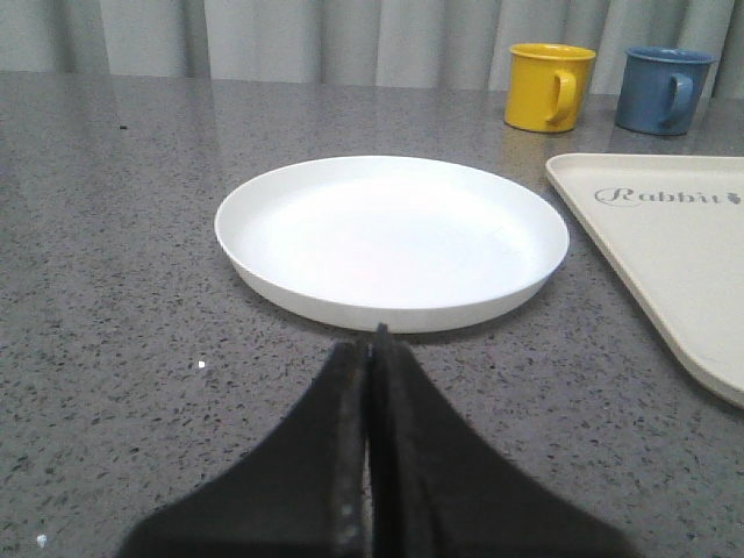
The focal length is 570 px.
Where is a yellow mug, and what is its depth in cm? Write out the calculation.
Position in the image: (549, 72)
Edge pixels: (511, 84), (584, 91)
Size in pixels = √((584 - 511)² + (91 - 84)²) = 73 px
True size ≈ 6.5 cm
Depth = focal length × true size / size in pixels = 570 × 6.5 / 73 = 50.8 cm
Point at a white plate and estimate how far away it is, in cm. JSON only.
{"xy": [412, 244], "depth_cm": 32.1}
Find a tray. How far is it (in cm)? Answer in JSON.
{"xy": [663, 215], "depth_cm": 36.0}
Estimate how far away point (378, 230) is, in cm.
33.7
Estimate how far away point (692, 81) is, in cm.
49.8
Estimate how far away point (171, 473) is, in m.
0.177
